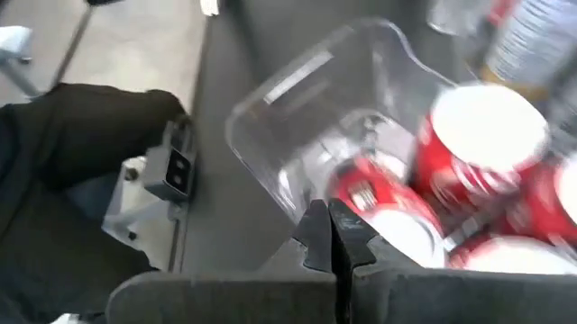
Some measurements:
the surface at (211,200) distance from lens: 33.1 centimetres
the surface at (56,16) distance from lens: 236.6 centimetres
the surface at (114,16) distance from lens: 219.9 centimetres
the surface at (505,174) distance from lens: 15.0 centimetres
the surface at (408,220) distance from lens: 16.8 centimetres
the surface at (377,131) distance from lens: 32.4 centimetres
